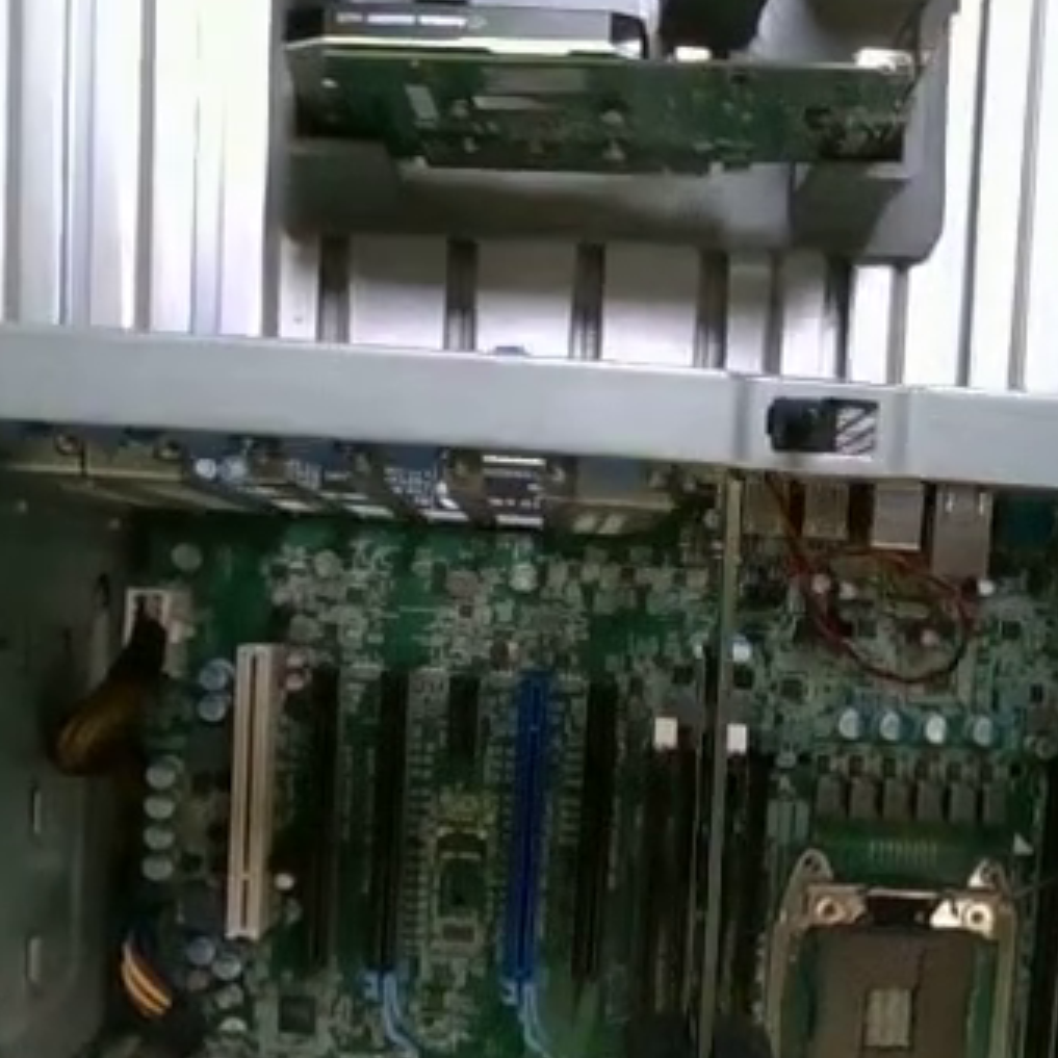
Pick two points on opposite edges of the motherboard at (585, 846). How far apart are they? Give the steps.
True span ≈ 27.5 cm
Opposite edges: (137, 870), (1041, 822)
Span in the image = √((1041 - 137)² + (870 - 822)²) = 905 px
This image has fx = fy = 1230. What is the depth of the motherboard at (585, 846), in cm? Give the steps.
Depth = focal length × true span / span in the image = 1230 × 27.5 / 905 = 37.4 cm
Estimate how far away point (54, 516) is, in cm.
31.2
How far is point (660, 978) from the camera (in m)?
0.38
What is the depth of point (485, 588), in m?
0.37
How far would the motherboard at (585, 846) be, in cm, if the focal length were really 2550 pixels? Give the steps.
Depth = focal length × true span / span in the image = 2550 × 27.5 / 905 = 77.5 cm
